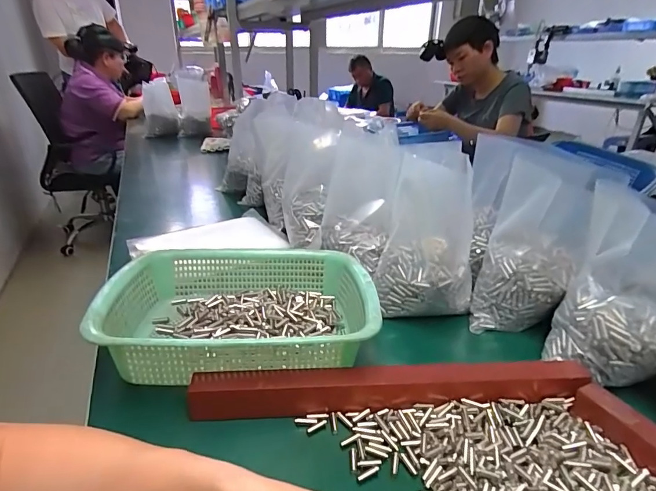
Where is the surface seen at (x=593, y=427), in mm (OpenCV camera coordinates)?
(248, 170, 371)

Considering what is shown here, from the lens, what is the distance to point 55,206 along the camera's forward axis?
2.10 metres

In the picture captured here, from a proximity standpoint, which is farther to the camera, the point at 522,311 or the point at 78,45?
the point at 78,45

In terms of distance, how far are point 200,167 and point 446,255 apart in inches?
45.15

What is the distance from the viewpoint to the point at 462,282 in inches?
20.40

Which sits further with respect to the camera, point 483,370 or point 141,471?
point 483,370

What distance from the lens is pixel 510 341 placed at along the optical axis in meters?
0.52

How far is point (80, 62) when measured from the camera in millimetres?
1849

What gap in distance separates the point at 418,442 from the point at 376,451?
0.04 meters

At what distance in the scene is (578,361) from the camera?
434 millimetres

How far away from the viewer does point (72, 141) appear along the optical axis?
1.98m

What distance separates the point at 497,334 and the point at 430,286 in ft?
0.39

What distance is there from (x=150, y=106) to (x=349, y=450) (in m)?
1.60

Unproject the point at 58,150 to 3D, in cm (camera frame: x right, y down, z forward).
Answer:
(-134.1, -47.2, 197.8)

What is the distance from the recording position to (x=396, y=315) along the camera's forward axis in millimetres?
545

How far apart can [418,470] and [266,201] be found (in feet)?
1.98

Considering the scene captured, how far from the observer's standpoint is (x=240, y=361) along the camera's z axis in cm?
38.4

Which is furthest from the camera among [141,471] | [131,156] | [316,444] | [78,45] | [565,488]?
[78,45]

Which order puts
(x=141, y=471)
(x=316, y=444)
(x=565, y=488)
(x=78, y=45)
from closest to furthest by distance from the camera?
(x=141, y=471) < (x=565, y=488) < (x=316, y=444) < (x=78, y=45)

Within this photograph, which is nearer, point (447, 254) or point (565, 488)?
point (565, 488)

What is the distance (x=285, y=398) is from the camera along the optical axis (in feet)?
1.30

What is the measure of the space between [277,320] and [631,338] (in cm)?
37.2

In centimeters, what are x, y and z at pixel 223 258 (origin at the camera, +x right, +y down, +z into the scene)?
(-14.5, 1.8, 55.4)
